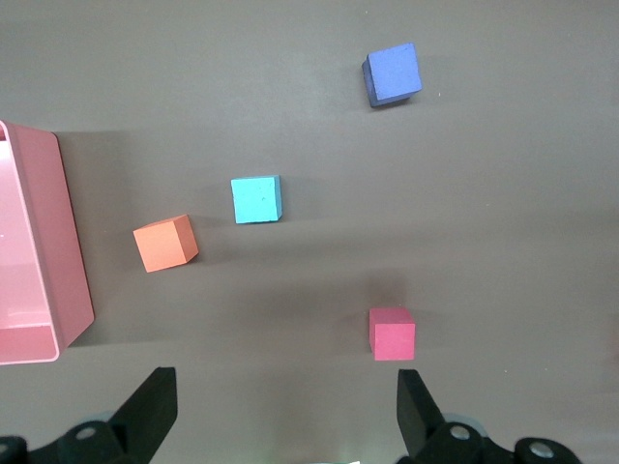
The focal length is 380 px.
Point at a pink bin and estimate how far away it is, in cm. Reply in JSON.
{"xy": [31, 316], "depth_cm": 60.1}
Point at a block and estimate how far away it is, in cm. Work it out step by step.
Position in the image: (166, 242)
Edge pixels: (140, 252), (193, 236)
Apparent size = sqrt((193 - 140)**2 + (252 - 236)**2) = 55 px
Real size ~ 7.8 cm
Distance = focal length * real size / apparent size = 380 * 7.8 / 55 = 53.9 cm
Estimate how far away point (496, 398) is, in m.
0.633
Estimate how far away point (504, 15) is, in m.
0.513
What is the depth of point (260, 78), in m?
0.531
